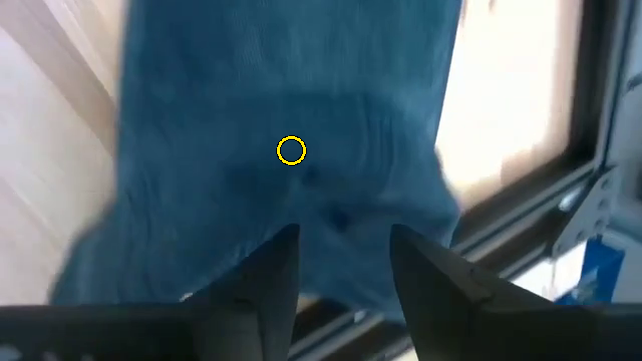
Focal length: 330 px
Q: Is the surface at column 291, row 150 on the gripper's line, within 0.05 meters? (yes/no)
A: Yes
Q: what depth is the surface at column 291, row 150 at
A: I'd estimate 0.15 meters.
